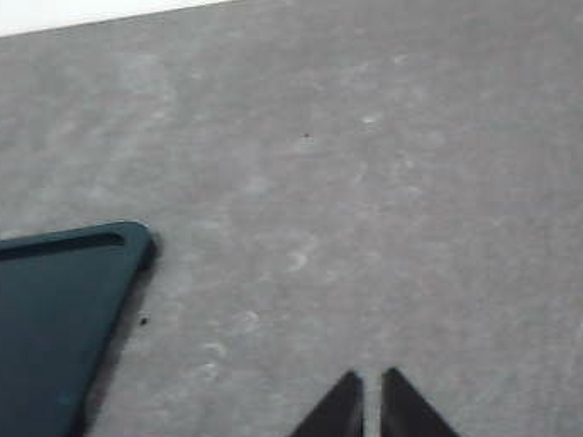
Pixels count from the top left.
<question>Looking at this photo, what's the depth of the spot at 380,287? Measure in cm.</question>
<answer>Its depth is about 32.6 cm.</answer>
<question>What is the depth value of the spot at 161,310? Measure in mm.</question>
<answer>Its depth is about 348 mm.</answer>
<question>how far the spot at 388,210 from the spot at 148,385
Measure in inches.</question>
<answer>I'd say 5.5 in.</answer>
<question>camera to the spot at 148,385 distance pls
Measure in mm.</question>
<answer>Depth: 310 mm.</answer>
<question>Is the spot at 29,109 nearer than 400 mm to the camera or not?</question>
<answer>No</answer>
